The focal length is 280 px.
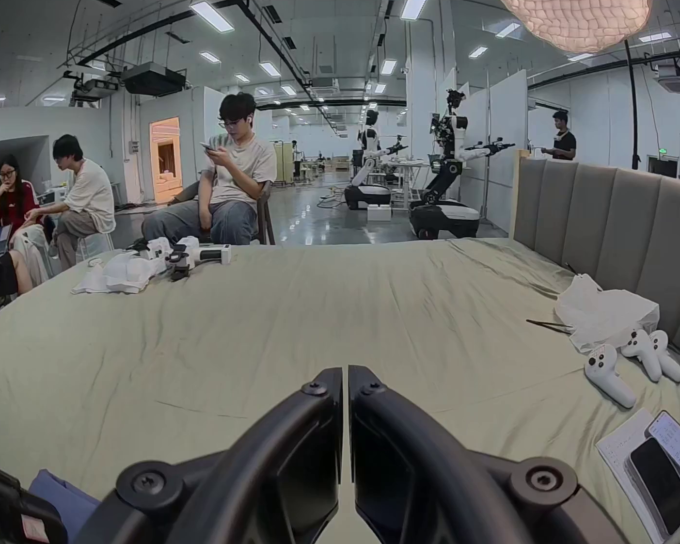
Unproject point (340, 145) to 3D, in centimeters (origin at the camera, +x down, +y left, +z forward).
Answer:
(-332.3, 0.4, 676.6)

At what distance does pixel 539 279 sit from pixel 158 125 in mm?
8479

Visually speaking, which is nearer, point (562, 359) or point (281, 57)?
point (562, 359)

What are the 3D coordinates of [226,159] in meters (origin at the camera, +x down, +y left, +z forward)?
(-0.626, 0.650, 1.392)

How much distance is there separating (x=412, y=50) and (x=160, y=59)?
20.601 feet

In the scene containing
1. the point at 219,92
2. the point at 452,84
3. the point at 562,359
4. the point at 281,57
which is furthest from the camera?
the point at 219,92

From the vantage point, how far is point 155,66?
4236 mm

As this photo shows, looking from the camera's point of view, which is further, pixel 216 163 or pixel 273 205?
pixel 273 205

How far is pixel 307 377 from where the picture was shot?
1.375 ft

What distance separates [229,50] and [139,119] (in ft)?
10.23

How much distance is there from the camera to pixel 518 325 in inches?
19.69

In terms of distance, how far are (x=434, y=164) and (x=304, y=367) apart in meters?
2.67

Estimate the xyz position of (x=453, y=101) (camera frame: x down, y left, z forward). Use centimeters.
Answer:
(-167.8, -112.0, 222.1)

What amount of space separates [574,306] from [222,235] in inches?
50.00

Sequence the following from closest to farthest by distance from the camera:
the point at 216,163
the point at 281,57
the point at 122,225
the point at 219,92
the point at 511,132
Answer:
the point at 216,163, the point at 511,132, the point at 122,225, the point at 281,57, the point at 219,92

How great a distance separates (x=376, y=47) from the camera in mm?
5417

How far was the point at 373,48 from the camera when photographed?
5504 mm

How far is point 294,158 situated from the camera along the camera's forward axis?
22.481 feet

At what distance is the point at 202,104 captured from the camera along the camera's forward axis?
219.87 inches

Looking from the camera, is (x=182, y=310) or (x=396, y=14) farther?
(x=396, y=14)

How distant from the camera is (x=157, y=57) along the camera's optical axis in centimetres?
455.5

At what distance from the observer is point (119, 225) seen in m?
4.33

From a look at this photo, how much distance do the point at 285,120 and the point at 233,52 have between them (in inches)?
100.00
